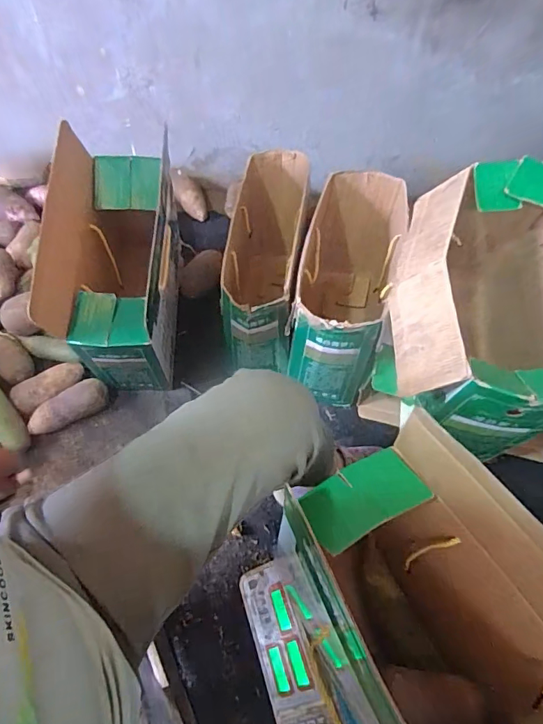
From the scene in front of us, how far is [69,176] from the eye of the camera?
0.71 metres

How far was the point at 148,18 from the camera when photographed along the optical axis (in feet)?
3.07

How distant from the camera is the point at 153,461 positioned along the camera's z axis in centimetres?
40.8

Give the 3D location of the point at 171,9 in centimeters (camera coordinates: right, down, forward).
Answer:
(-20.4, -69.5, 92.4)

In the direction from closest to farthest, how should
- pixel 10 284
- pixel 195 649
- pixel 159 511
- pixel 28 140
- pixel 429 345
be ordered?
pixel 159 511 < pixel 429 345 < pixel 195 649 < pixel 10 284 < pixel 28 140

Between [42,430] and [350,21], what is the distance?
100.3cm

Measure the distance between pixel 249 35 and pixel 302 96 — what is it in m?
0.17

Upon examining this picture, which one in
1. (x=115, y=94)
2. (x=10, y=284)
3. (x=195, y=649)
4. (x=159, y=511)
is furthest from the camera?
(x=115, y=94)

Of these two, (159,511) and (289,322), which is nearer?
(159,511)

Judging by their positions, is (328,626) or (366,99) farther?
(366,99)

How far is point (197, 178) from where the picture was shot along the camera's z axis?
4.035 feet

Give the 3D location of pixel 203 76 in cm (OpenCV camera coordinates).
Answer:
(-15.8, -63.0, 103.5)

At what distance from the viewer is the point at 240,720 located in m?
0.62

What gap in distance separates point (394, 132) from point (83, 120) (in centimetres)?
75.2

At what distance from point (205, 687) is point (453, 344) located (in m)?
0.60

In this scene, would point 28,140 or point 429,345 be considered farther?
point 28,140

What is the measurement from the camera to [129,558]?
1.331 feet

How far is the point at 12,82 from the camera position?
1.06 m

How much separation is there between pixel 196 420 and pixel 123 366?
420 mm

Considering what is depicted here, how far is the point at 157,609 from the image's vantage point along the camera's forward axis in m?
0.42

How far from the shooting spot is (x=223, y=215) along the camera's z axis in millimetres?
1204

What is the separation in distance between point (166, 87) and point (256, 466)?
100.4 centimetres

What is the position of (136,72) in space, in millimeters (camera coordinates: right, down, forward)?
(-306, -641, 1022)
